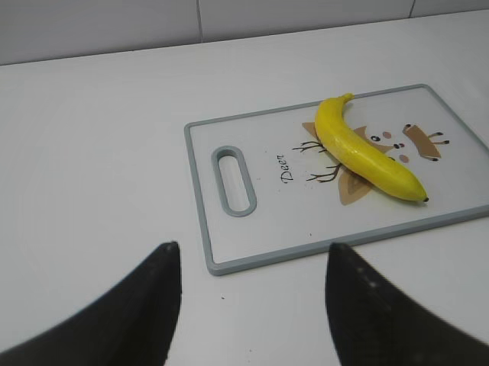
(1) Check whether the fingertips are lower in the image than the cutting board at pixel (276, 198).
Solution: Yes.
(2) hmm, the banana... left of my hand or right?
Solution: Right.
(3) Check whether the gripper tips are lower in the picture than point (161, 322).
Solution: No.
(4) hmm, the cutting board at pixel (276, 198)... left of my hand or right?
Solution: Right.
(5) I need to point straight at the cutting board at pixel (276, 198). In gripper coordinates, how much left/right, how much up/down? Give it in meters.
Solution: 0.030 m to the right; 0.108 m down.
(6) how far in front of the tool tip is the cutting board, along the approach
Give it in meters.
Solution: 0.293 m.
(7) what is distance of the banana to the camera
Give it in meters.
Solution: 0.439 m.
